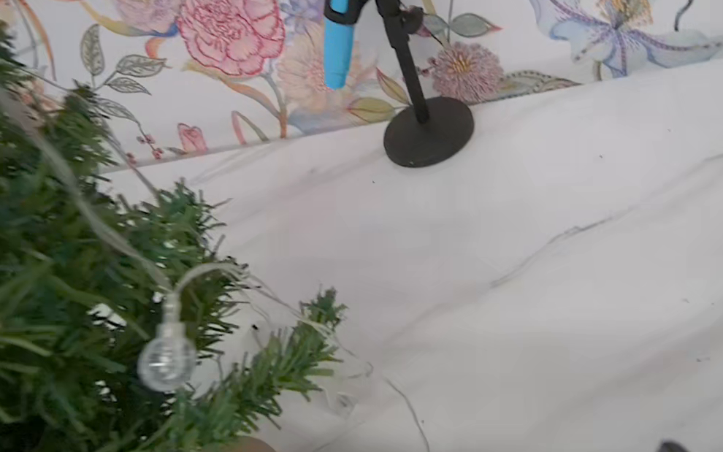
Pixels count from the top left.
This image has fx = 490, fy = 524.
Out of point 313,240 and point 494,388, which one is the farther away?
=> point 313,240
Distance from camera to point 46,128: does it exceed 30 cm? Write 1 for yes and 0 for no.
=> 0
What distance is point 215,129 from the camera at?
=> 77.4 cm
